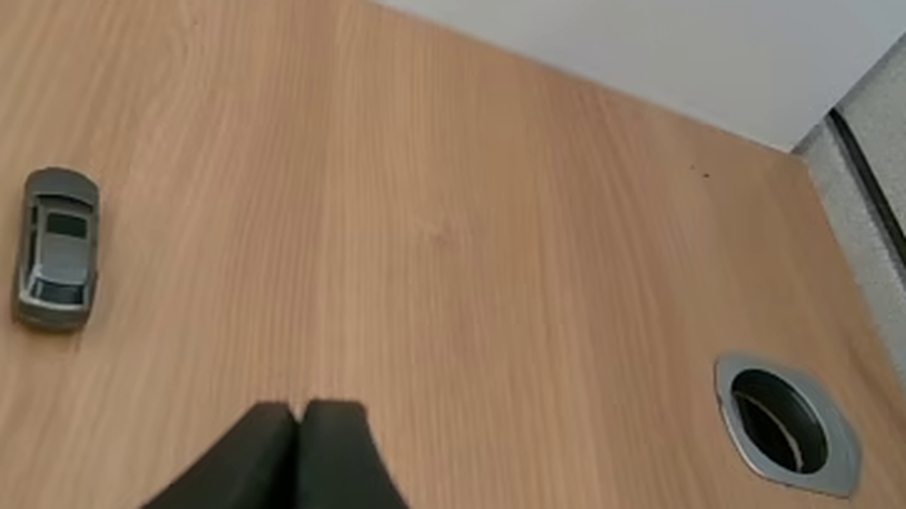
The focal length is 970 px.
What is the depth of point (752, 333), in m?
0.50
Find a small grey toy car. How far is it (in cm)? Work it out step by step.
Location: (56, 265)
Edges: (21, 245), (96, 253)
Apparent size = sqrt((96 - 21)^2 + (253 - 245)^2) = 75 px
True size ≈ 2.5 cm
Distance from the camera = focal length * true size / apparent size = 970 * 2.5 / 75 = 32.3 cm
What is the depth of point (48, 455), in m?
0.30
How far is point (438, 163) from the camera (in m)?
0.48
